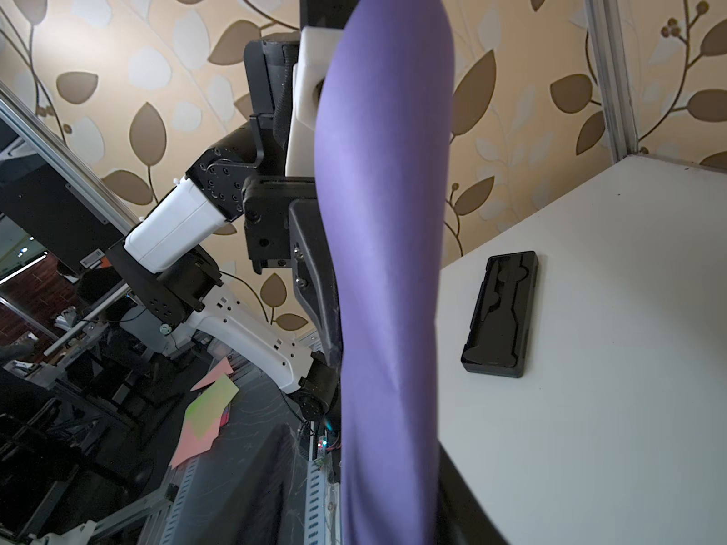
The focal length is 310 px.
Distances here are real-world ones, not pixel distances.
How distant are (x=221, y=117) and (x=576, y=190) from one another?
0.786 m

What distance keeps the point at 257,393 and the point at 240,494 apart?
2.775 ft

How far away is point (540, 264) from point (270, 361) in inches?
20.92

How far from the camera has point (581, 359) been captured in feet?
1.483

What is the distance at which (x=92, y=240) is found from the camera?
754 mm

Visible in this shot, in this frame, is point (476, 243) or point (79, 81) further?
point (476, 243)

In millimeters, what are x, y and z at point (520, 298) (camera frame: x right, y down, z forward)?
(272, 41, 549)

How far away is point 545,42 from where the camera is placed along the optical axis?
629 millimetres

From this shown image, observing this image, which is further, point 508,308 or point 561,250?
point 561,250

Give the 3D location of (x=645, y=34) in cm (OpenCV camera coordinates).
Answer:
(50.3, -39.9, 56.8)

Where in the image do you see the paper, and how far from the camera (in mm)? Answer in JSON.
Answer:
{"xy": [208, 411], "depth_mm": 904}

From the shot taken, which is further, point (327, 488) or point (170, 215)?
point (327, 488)

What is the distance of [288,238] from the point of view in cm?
20.1

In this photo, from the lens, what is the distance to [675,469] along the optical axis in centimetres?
32.7

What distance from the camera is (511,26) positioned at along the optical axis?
0.608m

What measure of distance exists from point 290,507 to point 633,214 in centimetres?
78.1

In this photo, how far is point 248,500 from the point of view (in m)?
0.067

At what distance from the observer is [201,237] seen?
1.083 feet
